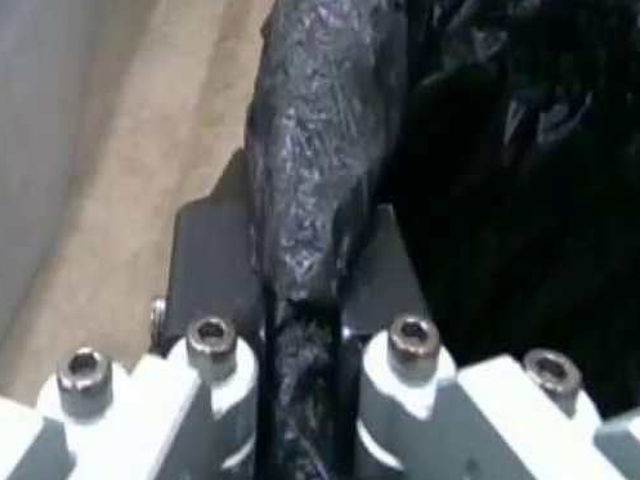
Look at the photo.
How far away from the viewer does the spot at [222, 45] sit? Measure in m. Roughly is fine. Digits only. 0.83
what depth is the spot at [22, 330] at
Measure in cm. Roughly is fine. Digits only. 56
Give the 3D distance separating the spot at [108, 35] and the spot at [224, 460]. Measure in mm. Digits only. 885
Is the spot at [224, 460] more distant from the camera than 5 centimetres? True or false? True
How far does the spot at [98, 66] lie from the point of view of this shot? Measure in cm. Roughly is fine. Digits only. 83
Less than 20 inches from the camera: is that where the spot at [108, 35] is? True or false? False
